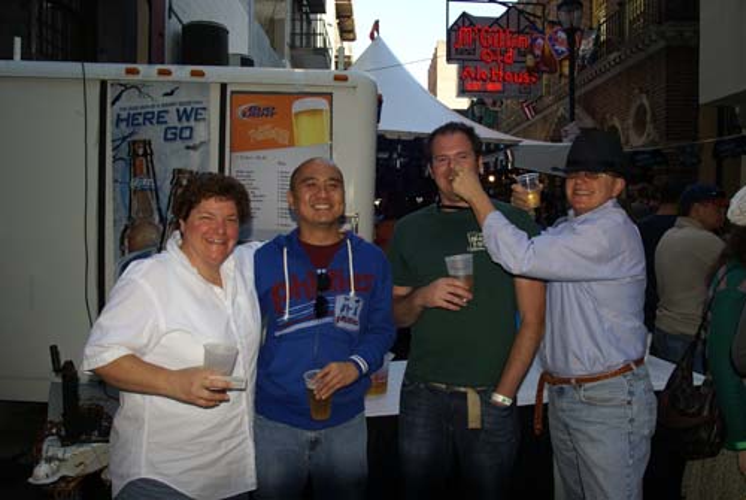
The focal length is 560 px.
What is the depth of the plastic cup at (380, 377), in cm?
210.0
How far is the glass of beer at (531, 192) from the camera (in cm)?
217.0
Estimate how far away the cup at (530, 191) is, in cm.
217.0
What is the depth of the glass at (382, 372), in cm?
210.0
